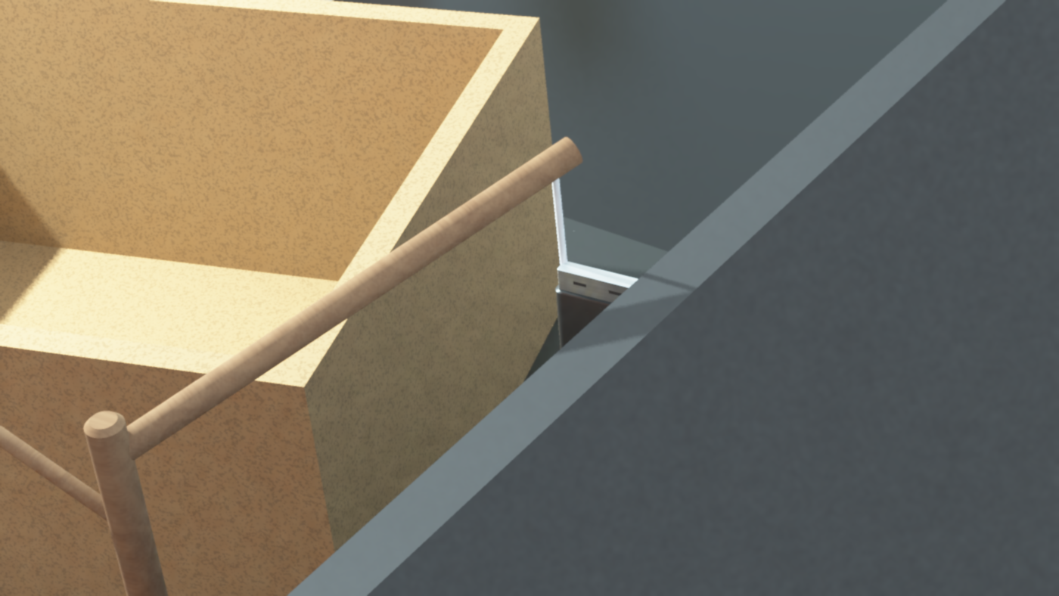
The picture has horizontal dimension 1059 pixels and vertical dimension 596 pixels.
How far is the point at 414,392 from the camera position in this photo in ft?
3.42

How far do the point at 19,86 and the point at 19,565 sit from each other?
325mm

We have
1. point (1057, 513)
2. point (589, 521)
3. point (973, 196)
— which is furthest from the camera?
point (1057, 513)

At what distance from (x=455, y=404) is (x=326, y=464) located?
152 millimetres

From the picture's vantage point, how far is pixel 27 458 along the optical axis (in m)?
0.76

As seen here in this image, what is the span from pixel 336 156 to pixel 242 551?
295 millimetres

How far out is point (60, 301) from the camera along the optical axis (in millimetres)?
1283

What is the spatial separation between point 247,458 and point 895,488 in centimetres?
26.7

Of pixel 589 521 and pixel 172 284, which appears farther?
pixel 172 284

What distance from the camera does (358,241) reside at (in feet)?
4.11

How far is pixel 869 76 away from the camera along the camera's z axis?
875 millimetres

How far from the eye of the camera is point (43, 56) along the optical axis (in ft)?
4.09

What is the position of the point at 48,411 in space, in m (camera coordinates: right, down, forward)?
(-0.202, 0.047, 0.978)

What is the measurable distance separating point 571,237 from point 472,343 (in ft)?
0.65

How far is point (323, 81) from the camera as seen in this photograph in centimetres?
119.6

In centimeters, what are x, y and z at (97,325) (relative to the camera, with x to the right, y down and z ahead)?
(-23.3, 1.5, 126.1)

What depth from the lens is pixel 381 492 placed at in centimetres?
101.7

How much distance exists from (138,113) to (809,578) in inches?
19.85

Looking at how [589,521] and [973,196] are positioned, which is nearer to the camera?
[589,521]

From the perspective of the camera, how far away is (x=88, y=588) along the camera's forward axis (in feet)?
3.41

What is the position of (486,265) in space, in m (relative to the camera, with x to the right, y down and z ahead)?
(-0.021, -0.016, 1.115)

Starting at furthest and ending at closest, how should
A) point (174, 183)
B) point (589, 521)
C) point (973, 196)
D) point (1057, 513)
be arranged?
point (174, 183)
point (1057, 513)
point (973, 196)
point (589, 521)
